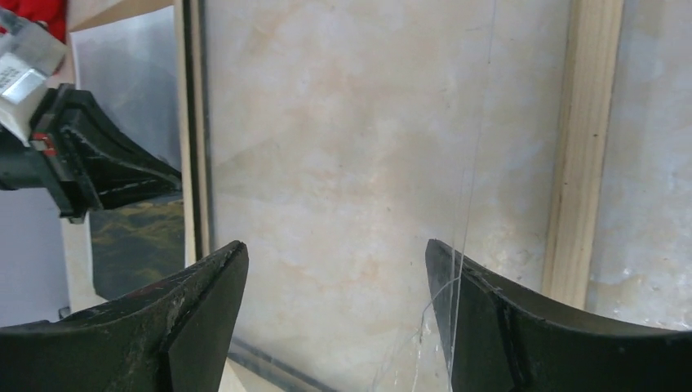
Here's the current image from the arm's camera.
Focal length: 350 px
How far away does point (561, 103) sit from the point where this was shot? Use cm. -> Roughly 17.4 centimeters from the viewpoint.
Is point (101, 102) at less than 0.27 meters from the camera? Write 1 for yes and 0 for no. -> 0
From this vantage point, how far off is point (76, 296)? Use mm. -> Somewhere near 649 millimeters.
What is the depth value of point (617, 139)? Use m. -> The depth is 0.162 meters.
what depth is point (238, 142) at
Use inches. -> 12.6 inches or so.
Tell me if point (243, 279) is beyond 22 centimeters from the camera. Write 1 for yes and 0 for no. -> 0
